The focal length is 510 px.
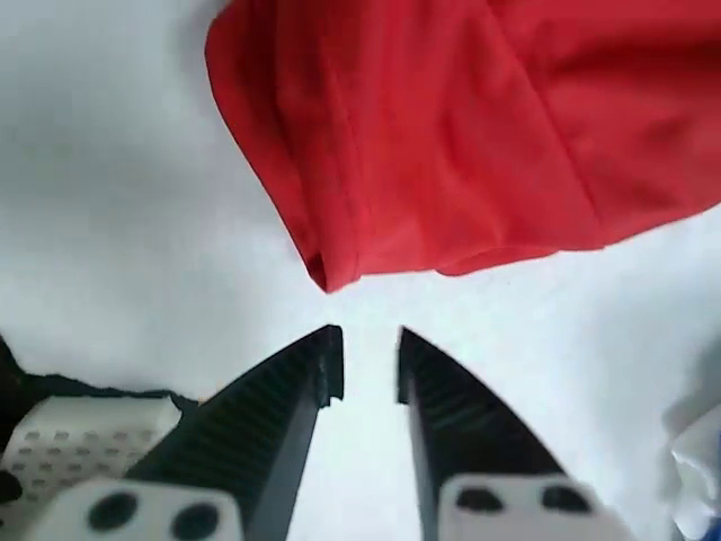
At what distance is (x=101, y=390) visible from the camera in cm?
20.1

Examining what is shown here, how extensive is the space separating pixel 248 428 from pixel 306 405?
0.063 ft

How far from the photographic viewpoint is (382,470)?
0.22m

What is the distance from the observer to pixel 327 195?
14.6 centimetres

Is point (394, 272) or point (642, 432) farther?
point (642, 432)

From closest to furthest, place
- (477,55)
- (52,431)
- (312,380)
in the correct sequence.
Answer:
(312,380) < (477,55) < (52,431)

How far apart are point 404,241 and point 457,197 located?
23 mm

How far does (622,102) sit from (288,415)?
136 mm

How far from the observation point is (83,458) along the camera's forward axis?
0.20 metres

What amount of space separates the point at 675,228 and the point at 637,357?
5.5 centimetres

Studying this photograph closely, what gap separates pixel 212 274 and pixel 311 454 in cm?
8.9

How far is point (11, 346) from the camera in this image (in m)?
0.19

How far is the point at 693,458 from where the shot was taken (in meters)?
0.20

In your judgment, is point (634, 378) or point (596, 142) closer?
point (596, 142)

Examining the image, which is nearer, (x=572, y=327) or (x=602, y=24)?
(x=602, y=24)

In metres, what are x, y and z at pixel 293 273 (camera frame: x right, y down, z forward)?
(-0.029, 0.001, 0.188)

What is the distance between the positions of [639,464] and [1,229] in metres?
0.27

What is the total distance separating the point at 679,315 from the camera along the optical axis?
7.88 inches

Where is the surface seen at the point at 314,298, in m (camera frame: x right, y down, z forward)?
(-0.022, 0.010, 0.192)

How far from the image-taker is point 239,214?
0.18 m

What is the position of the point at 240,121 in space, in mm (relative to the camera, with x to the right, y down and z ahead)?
(-40, -45, 153)

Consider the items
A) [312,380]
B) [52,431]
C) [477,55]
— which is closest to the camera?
[312,380]

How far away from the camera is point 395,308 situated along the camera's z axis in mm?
195
